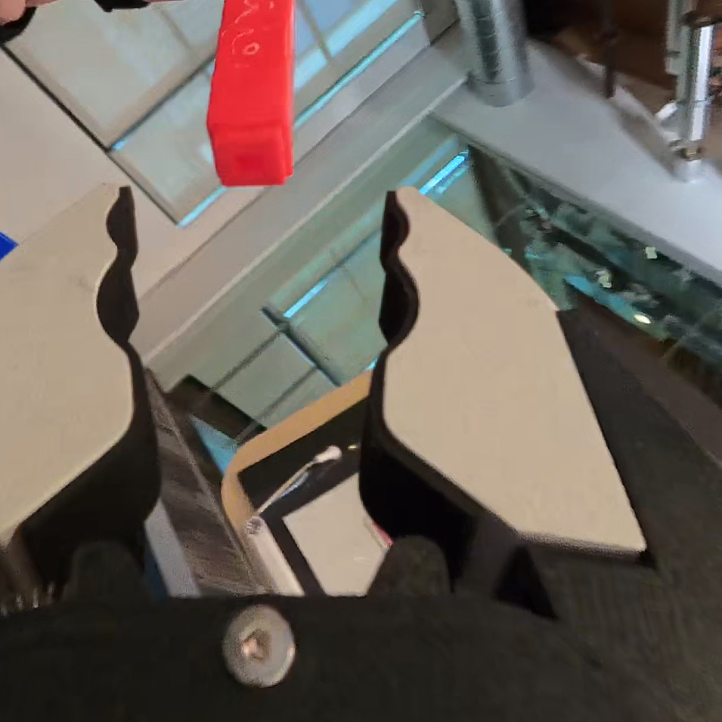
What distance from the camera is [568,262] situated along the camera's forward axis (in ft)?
15.438

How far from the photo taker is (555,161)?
10.705ft

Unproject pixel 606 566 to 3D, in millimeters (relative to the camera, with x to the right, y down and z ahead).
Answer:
(23, 18, 70)

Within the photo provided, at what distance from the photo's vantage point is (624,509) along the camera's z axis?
0.075m

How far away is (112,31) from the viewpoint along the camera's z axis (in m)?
2.536

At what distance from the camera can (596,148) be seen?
10.539 ft

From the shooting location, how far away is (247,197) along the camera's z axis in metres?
3.691

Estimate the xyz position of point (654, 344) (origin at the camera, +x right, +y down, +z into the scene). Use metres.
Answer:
(2.185, -0.241, 5.148)

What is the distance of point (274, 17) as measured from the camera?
14.7cm

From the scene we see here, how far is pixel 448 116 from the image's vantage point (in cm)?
361.7

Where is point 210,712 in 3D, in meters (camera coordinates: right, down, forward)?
(-0.012, 0.025, 0.053)

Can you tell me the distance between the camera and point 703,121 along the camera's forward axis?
2.618m
